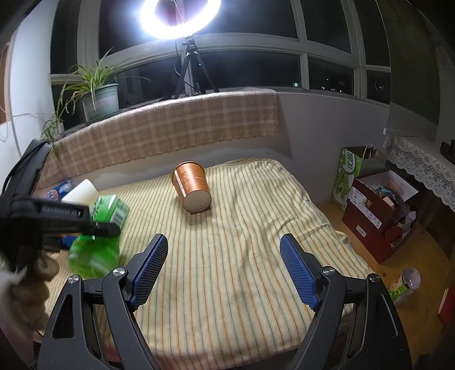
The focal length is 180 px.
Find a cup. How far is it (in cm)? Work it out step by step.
Pixel: (190, 184)
Opposite edges: (176, 191), (207, 183)
Span in the image = √((207 - 176)² + (191 - 183)²) = 32 px
Physical span ≈ 5.6 cm
Depth = focal length · physical span / span in the image = 180 · 5.6 / 32 = 31.5 cm
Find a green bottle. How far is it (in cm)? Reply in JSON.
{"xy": [92, 256], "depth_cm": 13.4}
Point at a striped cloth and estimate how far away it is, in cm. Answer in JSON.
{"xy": [223, 305], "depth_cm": 16.3}
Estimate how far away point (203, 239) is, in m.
0.255
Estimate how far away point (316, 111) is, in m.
0.451
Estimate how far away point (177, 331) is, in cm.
13.7
